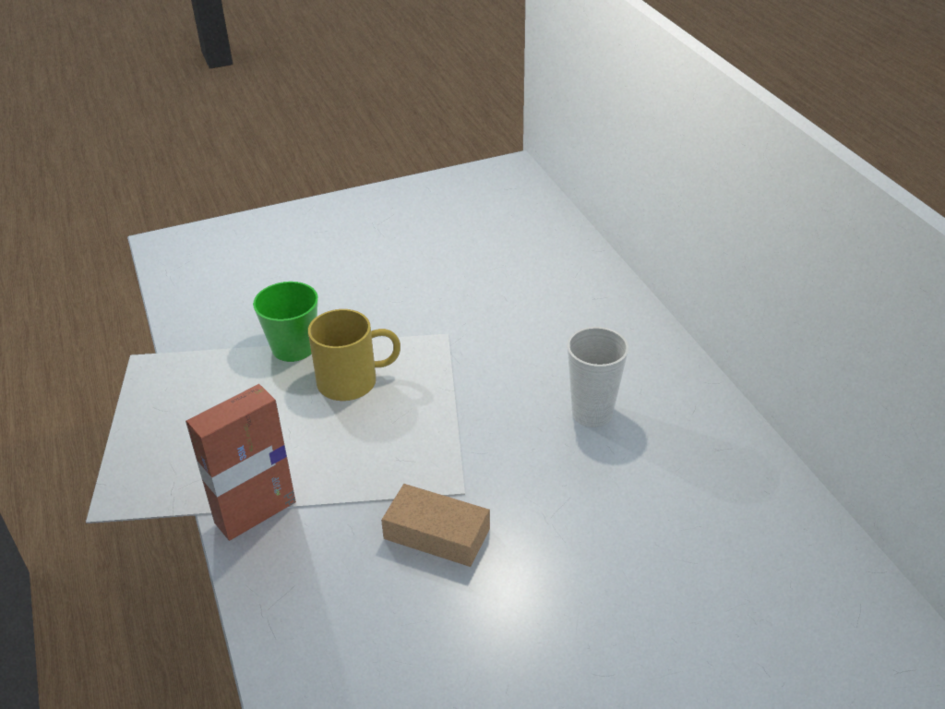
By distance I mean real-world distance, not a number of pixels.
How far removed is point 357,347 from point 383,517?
0.246 m

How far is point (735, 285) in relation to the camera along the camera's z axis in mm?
1280

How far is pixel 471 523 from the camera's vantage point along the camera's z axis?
3.700 ft

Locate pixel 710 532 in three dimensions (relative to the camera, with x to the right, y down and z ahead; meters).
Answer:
(0.272, 0.204, 1.157)

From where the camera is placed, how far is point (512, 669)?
1027 mm

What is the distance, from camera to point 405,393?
134.0 cm

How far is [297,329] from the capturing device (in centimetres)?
134.9

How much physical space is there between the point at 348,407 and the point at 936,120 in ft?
9.206

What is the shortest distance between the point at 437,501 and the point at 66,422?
1.497 meters

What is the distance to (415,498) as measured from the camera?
1157 millimetres

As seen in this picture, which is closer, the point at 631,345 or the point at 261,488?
the point at 261,488

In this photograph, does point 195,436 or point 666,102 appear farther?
point 666,102

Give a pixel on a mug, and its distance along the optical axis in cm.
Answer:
(349, 362), 129.1 cm

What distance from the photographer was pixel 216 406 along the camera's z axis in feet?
3.554

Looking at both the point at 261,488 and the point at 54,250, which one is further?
the point at 54,250

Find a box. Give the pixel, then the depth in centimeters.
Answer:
[242, 461], 110.4 centimeters

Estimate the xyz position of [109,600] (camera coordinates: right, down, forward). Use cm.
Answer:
(-70.7, 47.9, 196.6)

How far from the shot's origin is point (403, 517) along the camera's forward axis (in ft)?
3.729

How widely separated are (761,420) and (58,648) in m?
1.368
